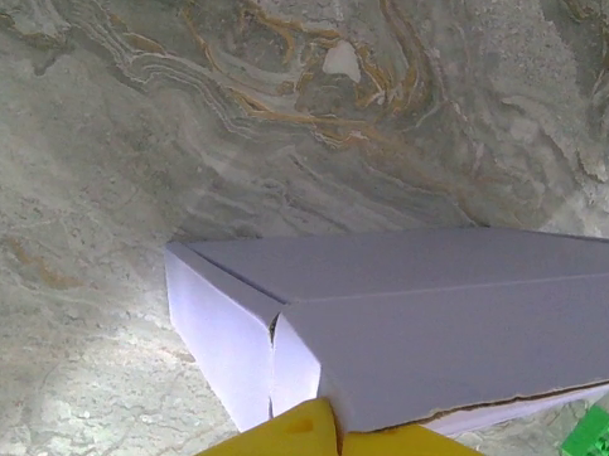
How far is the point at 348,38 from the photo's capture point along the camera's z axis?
248mm

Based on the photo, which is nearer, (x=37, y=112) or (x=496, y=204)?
(x=37, y=112)

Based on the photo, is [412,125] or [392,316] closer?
[392,316]

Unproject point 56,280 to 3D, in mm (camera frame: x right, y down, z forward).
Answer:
(-108, 23, 219)

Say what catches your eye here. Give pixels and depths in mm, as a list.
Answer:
- box (487, 320): 118 mm

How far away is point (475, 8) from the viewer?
273mm

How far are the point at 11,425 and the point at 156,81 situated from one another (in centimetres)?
16.7

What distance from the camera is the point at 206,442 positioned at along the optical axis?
26.5 centimetres

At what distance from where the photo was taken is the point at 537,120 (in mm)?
309

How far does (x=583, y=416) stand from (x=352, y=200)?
305mm

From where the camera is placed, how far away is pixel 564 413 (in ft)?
1.278

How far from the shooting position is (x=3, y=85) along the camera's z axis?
0.197 meters

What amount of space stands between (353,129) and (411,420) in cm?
19.8

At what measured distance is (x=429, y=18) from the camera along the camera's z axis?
26.3 cm

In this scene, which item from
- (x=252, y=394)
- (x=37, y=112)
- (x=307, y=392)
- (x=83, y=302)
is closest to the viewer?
(x=307, y=392)

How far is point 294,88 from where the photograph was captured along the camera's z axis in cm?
24.3

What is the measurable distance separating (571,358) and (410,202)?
180mm

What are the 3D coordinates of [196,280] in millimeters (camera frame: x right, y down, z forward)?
(-39, 19, 181)
